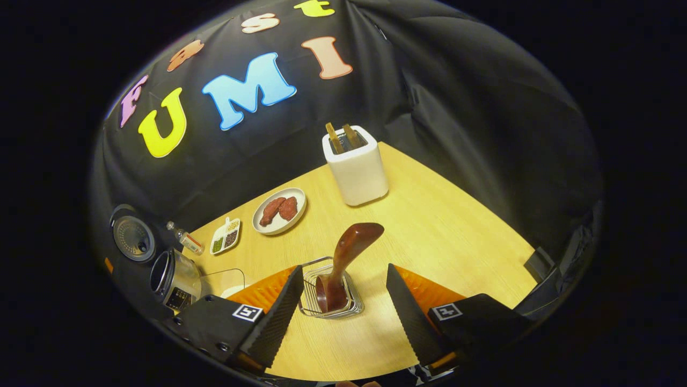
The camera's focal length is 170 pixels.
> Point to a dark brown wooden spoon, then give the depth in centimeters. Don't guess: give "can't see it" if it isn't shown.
(346, 257), 15.0 cm
